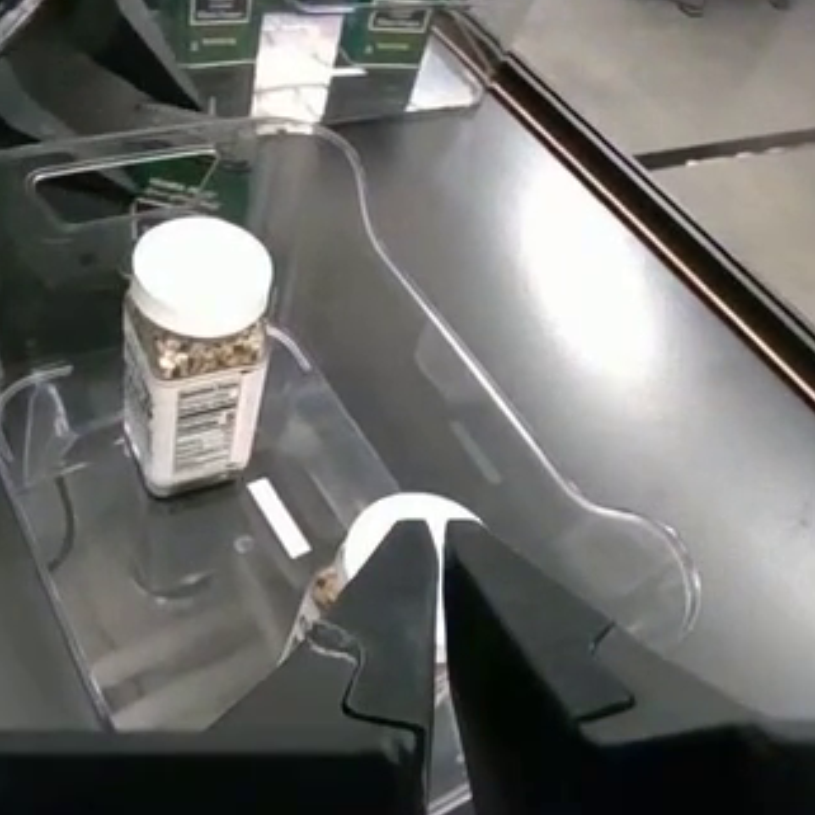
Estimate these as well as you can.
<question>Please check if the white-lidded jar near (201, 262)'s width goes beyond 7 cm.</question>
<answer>no</answer>
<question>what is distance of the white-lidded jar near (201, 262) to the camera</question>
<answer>Somewhere near 27.3 cm.</answer>
